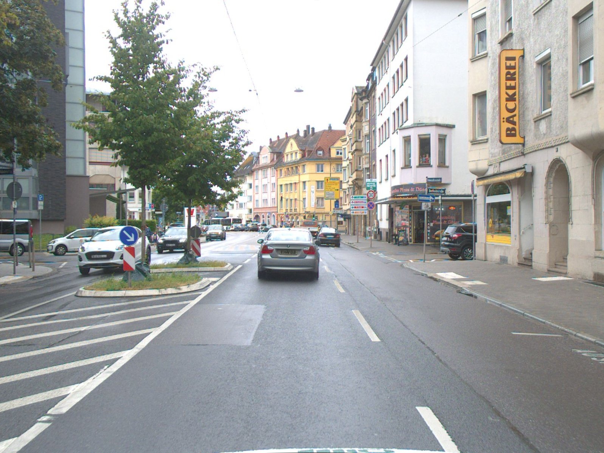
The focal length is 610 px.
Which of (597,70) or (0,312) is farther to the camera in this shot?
(597,70)

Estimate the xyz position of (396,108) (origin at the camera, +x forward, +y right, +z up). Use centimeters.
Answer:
(4633, 723, 860)

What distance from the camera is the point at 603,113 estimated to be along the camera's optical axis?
45.9 ft

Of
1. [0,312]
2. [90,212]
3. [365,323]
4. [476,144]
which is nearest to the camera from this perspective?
[365,323]

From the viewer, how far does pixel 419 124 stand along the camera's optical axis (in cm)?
3956

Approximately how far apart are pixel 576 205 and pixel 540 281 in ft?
7.58

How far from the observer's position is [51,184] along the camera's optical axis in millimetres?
41907

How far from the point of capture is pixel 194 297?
12893 millimetres

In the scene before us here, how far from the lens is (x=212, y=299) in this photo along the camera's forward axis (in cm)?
1244

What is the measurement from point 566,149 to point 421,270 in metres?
6.52

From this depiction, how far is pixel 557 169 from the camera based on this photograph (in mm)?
17842

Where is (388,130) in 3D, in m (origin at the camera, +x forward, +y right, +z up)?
(51.45, 7.34, 7.73)

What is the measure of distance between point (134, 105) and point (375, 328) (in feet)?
26.3

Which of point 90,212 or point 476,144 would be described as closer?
point 476,144

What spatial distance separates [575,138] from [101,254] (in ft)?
49.5

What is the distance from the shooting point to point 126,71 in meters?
14.3

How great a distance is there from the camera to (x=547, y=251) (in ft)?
60.8

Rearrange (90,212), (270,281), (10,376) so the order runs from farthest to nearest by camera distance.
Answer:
1. (90,212)
2. (270,281)
3. (10,376)

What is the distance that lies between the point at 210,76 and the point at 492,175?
12790 mm

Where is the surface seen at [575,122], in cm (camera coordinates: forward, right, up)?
(1540, 698, 251)

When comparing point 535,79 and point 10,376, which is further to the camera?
point 535,79

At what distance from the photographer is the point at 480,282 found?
54.1ft

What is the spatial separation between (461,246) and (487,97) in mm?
7194
